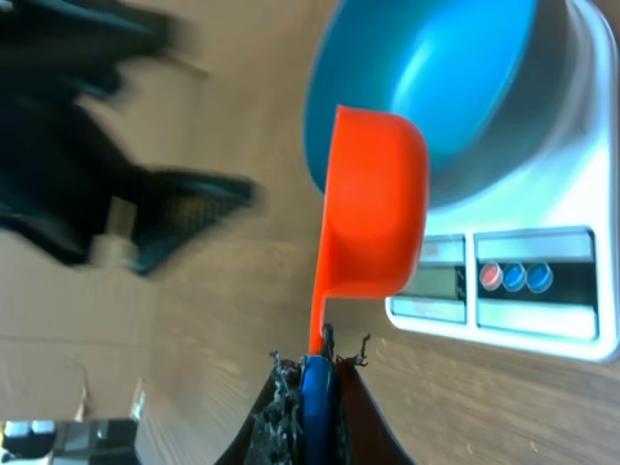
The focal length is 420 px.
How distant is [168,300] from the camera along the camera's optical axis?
821 mm

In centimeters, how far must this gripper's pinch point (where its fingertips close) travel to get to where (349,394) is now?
2.3

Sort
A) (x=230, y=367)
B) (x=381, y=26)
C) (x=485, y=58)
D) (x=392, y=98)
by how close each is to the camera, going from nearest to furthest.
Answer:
1. (x=485, y=58)
2. (x=381, y=26)
3. (x=392, y=98)
4. (x=230, y=367)

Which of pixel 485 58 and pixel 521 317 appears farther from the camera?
pixel 485 58

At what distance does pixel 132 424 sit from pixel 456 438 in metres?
0.78

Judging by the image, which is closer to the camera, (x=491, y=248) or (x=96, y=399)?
(x=491, y=248)

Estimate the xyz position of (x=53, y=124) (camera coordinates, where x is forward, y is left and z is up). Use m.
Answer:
(0.194, 0.116, 0.049)

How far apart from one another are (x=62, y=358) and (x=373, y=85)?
2.470 feet

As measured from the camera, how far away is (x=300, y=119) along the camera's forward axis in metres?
0.52

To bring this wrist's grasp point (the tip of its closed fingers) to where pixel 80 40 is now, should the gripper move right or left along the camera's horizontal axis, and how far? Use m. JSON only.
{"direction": "left", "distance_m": 0.079}

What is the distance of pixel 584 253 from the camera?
0.20m

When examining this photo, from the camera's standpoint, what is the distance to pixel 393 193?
0.11 metres

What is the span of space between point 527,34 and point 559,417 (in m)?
0.19

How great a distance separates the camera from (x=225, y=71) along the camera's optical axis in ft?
2.67

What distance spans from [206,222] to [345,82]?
14.7 centimetres

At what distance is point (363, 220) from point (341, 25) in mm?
212

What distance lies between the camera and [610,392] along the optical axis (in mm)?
194

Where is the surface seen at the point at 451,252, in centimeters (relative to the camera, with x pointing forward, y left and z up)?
(26.1, -9.0, -1.3)

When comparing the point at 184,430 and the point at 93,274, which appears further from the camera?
the point at 93,274

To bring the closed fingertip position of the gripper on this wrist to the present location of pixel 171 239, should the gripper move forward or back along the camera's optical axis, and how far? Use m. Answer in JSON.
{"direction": "forward", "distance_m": 0.125}

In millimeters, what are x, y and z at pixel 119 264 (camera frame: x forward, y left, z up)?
(837, 372, -62)

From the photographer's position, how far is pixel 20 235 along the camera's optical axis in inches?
7.55

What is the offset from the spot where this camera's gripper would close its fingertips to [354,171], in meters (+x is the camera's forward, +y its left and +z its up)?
(0.017, -0.008, 0.051)

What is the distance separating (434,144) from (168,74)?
2.689ft

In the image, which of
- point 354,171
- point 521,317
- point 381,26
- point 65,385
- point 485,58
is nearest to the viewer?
point 354,171

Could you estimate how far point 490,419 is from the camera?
0.24 metres

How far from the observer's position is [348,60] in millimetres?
288
